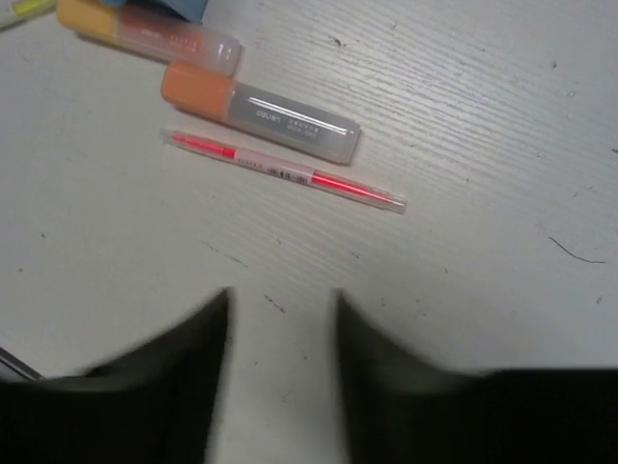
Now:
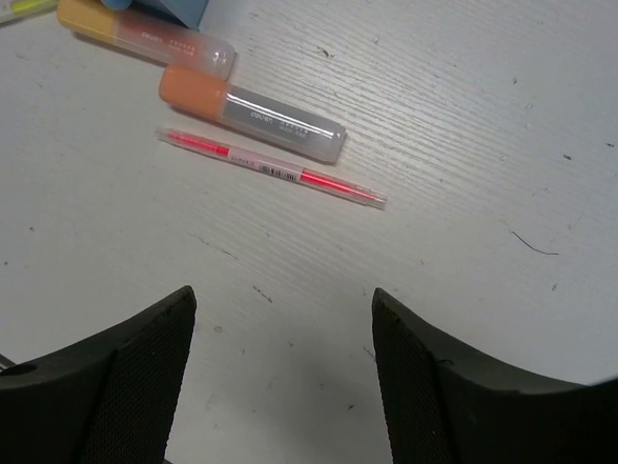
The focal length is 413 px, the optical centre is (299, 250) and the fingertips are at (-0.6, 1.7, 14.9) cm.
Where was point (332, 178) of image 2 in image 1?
[346, 180]
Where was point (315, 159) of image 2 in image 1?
[327, 160]
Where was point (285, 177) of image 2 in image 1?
[295, 179]
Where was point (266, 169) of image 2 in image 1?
[275, 172]
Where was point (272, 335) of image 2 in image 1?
[285, 346]
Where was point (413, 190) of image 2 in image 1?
[436, 192]
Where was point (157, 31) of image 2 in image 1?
[157, 27]
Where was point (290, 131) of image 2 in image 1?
[299, 130]
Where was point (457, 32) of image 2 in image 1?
[486, 11]
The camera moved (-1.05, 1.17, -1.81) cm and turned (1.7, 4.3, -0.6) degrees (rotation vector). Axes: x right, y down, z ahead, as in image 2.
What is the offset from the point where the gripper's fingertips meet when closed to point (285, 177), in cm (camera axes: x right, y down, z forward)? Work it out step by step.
Same point in image 1: (295, 179)
Lens distortion: small
Without the rotation = (295, 179) rotated by (-1.7, -4.3, 0.6) degrees = (265, 191)
Parallax in x = 265 - 285 = -20 px
Pixels from centre = 265 - 299 = -34 px
Depth = (focal length * move right - pixels from centre * move ahead) / parallax = (413 * (-1.05) - (-34) * (-1.81)) / (-20) = (-433.65 - 61.54) / (-20) = -495.19 / (-20) = 24.8 cm
Right of the camera = (x - centre x) * depth / focal length = (285 - 299) * 24.8 / 413 = -0.8 cm
Down from the camera = (y - centre y) * depth / focal length = (177 - 250) * 24.8 / 413 = -4.4 cm
Offset = (right, down, depth) - fingertips = (-0.8, -4.4, 24.8) - (-0.6, 1.7, 14.9) = (-0.2, -6.1, 9.9) cm
If I closed now, would that point be between the fingertips? no
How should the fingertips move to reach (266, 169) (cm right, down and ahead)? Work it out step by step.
Same point in image 1: (275, 172)
Lens distortion: small
Without the rotation = (275, 172) rotated by (-1.7, -4.3, 0.6) degrees = (245, 184)
Parallax in x = 245 - 266 = -21 px
Pixels from centre = 245 - 299 = -54 px
Depth = (focal length * move right - pixels from centre * move ahead) / parallax = (413 * (-1.05) - (-54) * (-1.81)) / (-21) = (-433.65 - 97.74) / (-21) = -531.39 / (-21) = 25.3 cm
Right of the camera = (x - centre x) * depth / focal length = (266 - 299) * 25.3 / 413 = -2.0 cm
Down from the camera = (y - centre y) * depth / focal length = (169 - 250) * 25.3 / 413 = -5.0 cm
Offset = (right, down, depth) - fingertips = (-2.0, -5.0, 25.3) - (-0.6, 1.7, 14.9) = (-1.4, -6.7, 10.4) cm
If I closed now, would that point be between the fingertips? no
